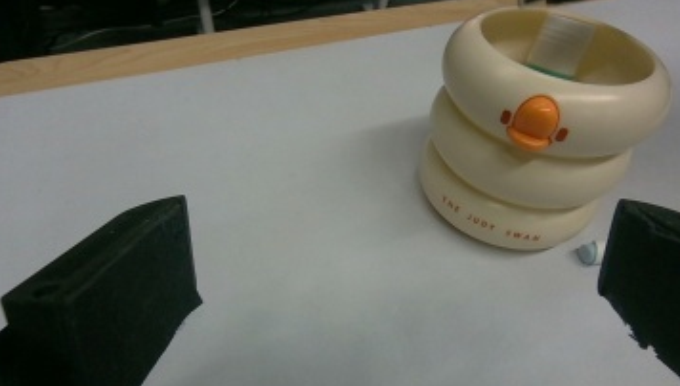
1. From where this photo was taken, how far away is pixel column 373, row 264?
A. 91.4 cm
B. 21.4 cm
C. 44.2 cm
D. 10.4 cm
B
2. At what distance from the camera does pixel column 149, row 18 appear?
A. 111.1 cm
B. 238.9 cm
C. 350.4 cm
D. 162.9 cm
D
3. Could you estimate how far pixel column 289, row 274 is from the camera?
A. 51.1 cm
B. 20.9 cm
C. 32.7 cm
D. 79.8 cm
B
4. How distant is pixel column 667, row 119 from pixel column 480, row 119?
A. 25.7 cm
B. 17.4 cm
A
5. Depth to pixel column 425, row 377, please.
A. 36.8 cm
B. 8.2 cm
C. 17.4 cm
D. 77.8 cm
C
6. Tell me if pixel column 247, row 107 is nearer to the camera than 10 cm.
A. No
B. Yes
A
